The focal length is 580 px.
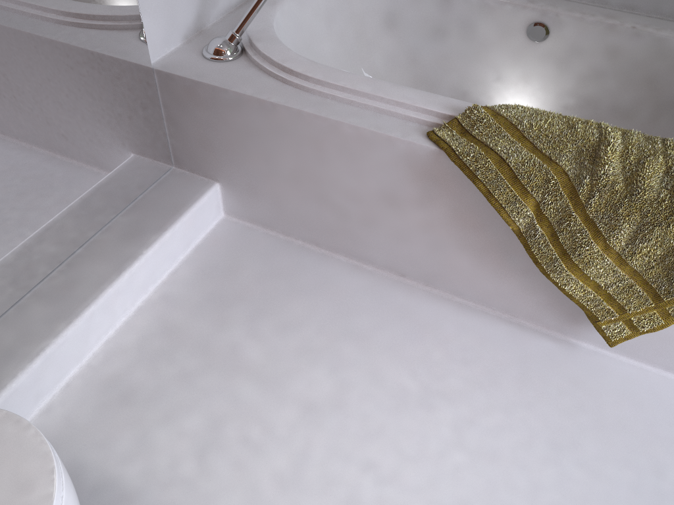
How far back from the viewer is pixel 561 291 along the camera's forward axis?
1432mm

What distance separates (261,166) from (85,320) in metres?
0.60

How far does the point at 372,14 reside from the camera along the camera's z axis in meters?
2.04

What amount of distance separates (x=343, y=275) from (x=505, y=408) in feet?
1.84

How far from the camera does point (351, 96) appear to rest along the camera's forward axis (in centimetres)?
145

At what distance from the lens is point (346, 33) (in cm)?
205

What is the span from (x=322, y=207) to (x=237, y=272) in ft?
1.00

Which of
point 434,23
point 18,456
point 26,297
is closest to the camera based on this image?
point 18,456

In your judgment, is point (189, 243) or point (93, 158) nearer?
point (93, 158)

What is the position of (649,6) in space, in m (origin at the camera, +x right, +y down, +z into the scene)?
(1.01, -0.79, 1.88)

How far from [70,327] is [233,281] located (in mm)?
443

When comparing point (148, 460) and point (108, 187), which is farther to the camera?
point (108, 187)

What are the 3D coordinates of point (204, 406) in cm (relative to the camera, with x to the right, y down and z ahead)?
(-31, 36, 135)

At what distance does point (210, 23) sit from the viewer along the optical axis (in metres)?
1.74

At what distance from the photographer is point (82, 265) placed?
1477 mm

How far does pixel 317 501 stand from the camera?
1202mm

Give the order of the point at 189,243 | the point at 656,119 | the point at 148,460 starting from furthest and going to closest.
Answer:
the point at 656,119 > the point at 189,243 > the point at 148,460

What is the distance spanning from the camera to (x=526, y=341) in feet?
4.95

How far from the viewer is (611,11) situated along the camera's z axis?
1.82 metres

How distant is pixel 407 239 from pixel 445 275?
0.48 feet

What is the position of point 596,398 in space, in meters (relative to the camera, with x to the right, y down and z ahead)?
(0.62, 0.35, 1.39)

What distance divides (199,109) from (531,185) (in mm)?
885
